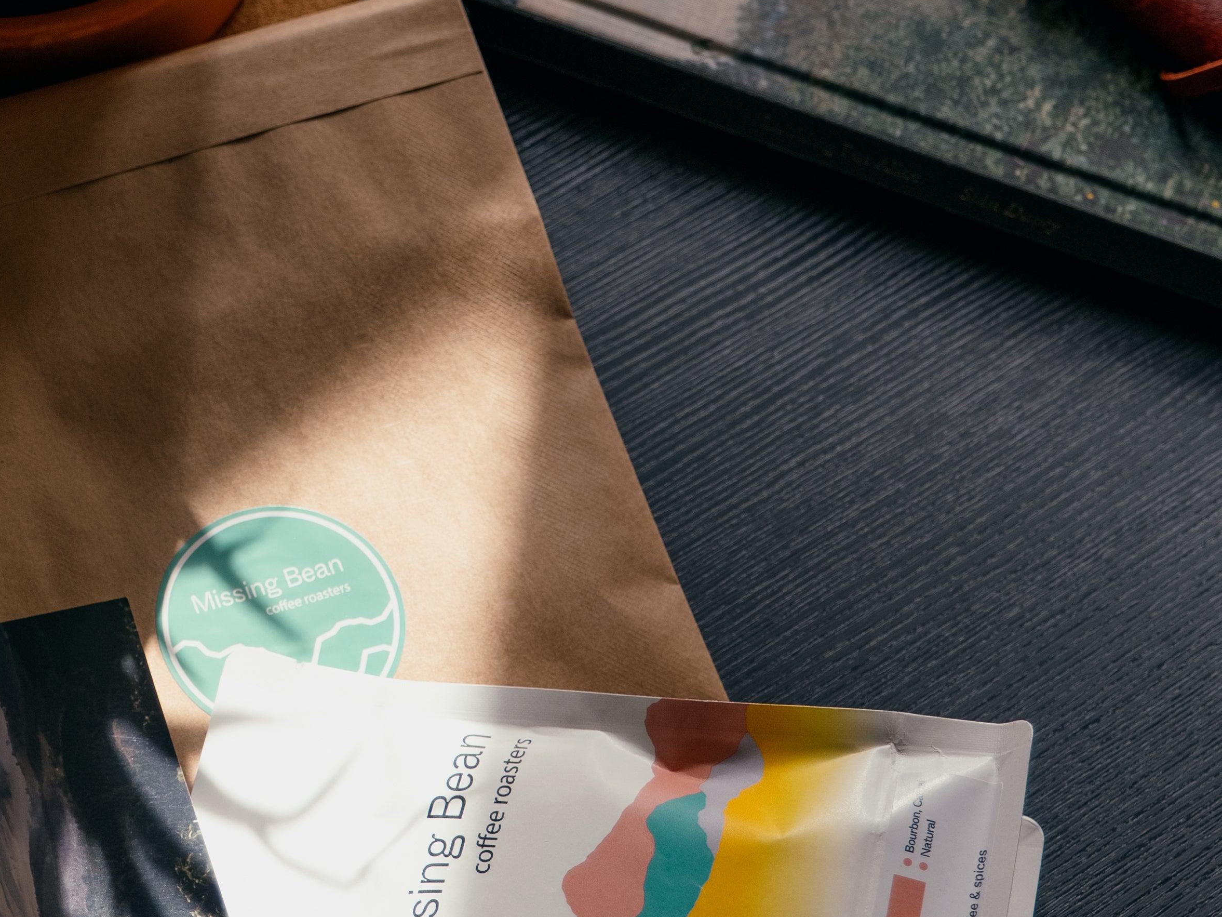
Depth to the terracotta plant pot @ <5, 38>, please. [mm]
about 624 millimeters
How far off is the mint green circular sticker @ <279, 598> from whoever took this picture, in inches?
about 24.1 inches
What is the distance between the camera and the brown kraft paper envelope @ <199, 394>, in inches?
about 24.6 inches
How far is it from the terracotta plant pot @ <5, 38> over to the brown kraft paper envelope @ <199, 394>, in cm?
about 11.6 centimeters
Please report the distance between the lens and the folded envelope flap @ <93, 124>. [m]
about 0.640 meters
